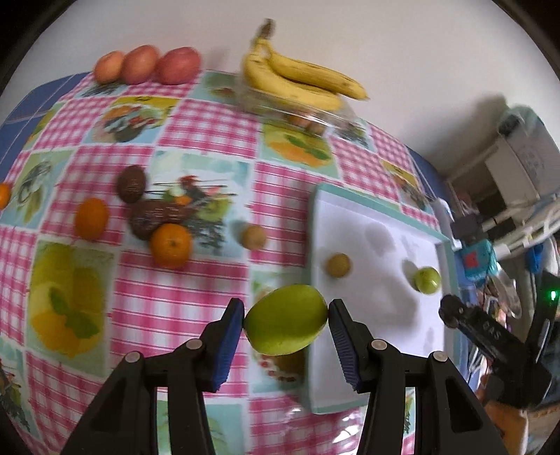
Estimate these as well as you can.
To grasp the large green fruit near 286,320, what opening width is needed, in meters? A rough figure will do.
0.05 m, roughly.
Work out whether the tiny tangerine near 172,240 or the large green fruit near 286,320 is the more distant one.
The tiny tangerine is deeper.
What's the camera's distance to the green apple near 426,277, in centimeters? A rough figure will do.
24 cm, roughly.
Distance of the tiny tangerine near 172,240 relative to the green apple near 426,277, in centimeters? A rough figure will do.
Around 30 cm, point to point.
